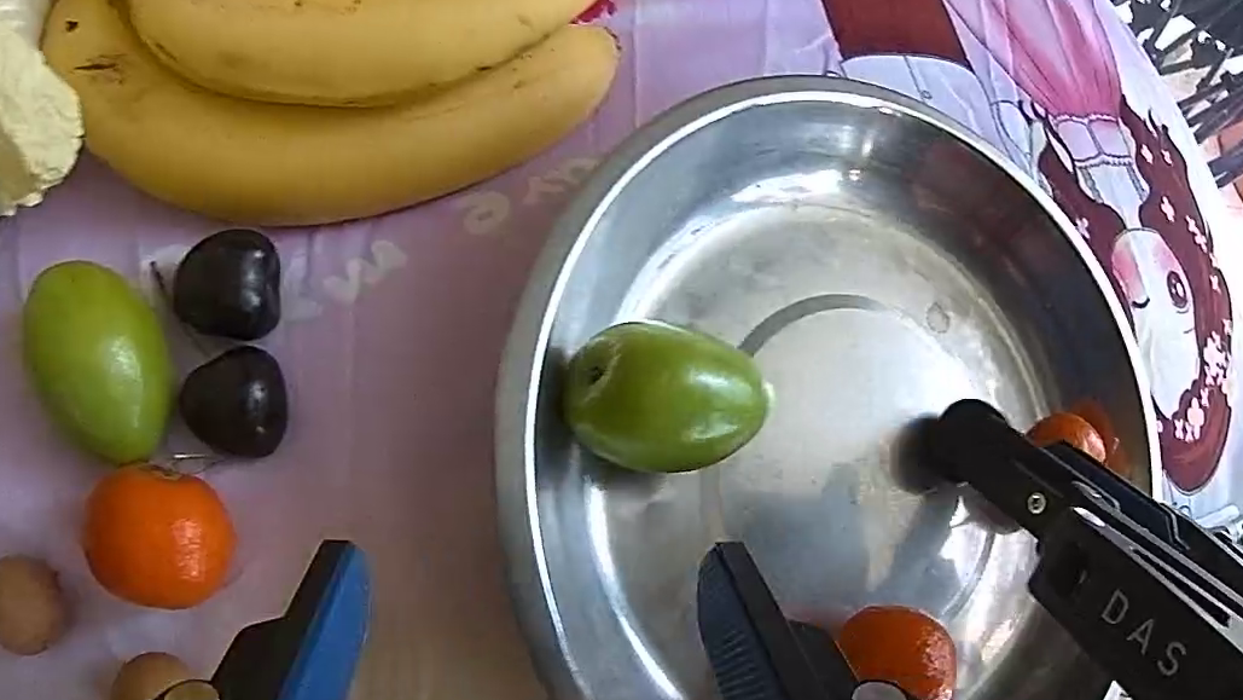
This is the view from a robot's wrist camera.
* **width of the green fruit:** 3.5 centimeters
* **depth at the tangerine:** 14.6 centimeters
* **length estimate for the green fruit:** 5.0 centimeters
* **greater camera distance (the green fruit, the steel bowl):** the steel bowl
